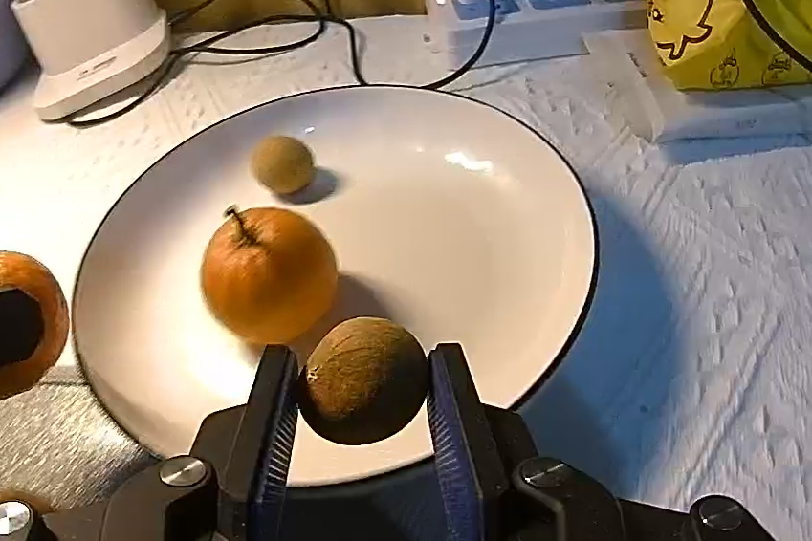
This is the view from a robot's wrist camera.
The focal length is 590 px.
### Would you mind estimating how wide the small brown fruit @ (365, 373) is? Use cm. Leave out the unit.
2.4

### Between the small brown fruit @ (365, 373) and the white plate @ (461, 226), what's closest to the camera?
small brown fruit

### camera to the yellow bag @ (711, 45) distance pls
Use cm. Leave out the unit.
20.9

